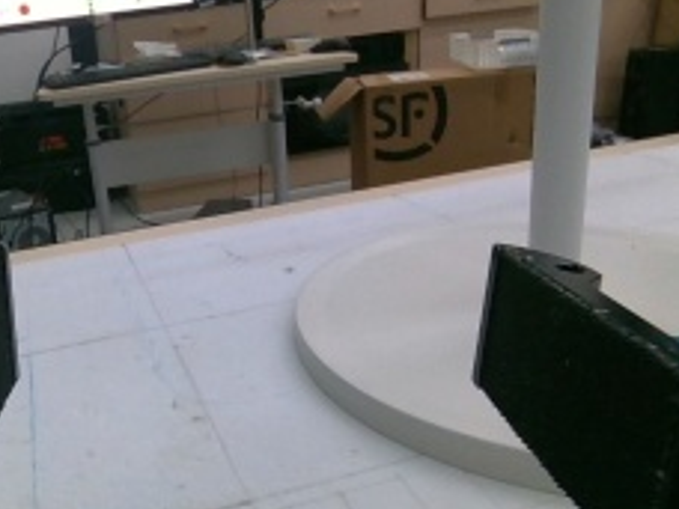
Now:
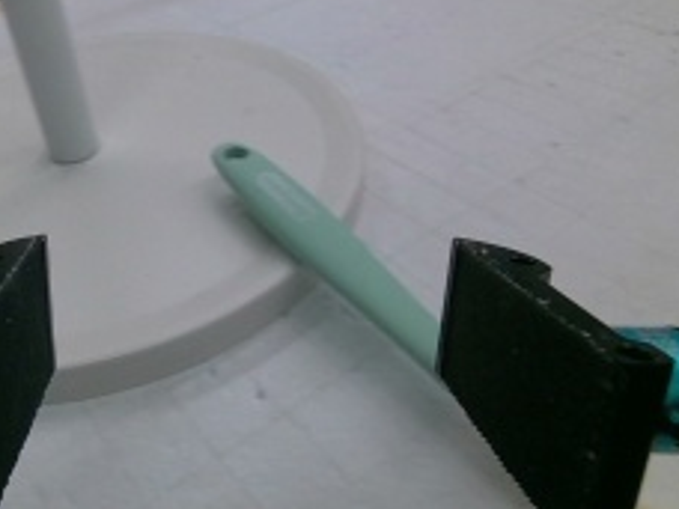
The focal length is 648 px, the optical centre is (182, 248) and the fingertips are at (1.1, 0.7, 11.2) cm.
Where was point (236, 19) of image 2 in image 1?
[639, 223]
